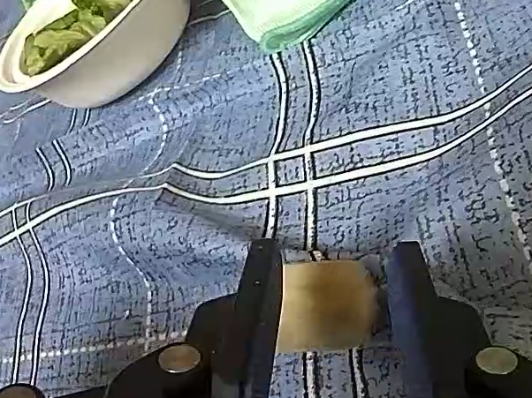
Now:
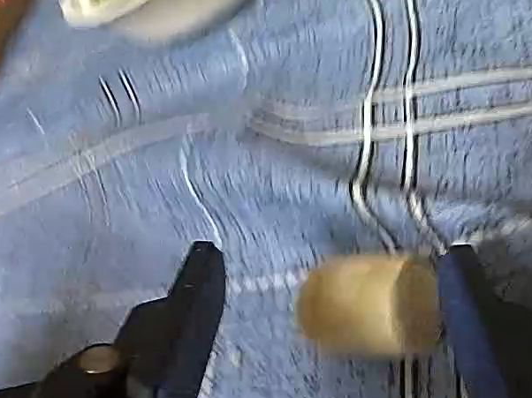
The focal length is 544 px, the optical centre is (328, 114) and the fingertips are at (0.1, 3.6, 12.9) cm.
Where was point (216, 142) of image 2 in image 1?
[139, 206]
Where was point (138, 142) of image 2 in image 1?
[70, 205]
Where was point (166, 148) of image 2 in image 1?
[96, 212]
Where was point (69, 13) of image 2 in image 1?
[1, 81]
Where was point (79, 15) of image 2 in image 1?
[11, 83]
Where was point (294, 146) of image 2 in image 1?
[208, 206]
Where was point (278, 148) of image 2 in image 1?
[194, 209]
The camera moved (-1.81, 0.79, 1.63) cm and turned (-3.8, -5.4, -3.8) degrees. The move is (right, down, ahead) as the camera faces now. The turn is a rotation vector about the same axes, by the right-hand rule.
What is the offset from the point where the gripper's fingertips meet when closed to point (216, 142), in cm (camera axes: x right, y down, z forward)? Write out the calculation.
In image 1: (139, 206)
Lens distortion: too large to triangulate
Depth ≈ 19.6 cm
Right of the camera = (x - centre x) · depth / focal length = (216 - 328) · 19.6 / 544 = -4.0 cm
Down from the camera = (y - centre y) · depth / focal length = (142 - 114) · 19.6 / 544 = 1.0 cm
From the fingertips = (right, down, depth) - fingertips = (-4.0, 1.0, 19.6) - (0.1, 3.6, 12.9) = (-4.1, -2.6, 6.7) cm
If I closed now, would that point be between the fingertips? no
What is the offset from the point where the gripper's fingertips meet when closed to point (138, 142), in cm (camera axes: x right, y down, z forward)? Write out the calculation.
In image 1: (70, 205)
Lens distortion: too large to triangulate
Depth ≈ 23.3 cm
Right of the camera ≈ -8.5 cm
Down from the camera ≈ 1.3 cm
From the fingertips = (right, down, depth) - fingertips = (-8.5, 1.3, 23.3) - (0.1, 3.6, 12.9) = (-8.6, -2.3, 10.4) cm
If I closed now, would that point be between the fingertips? no
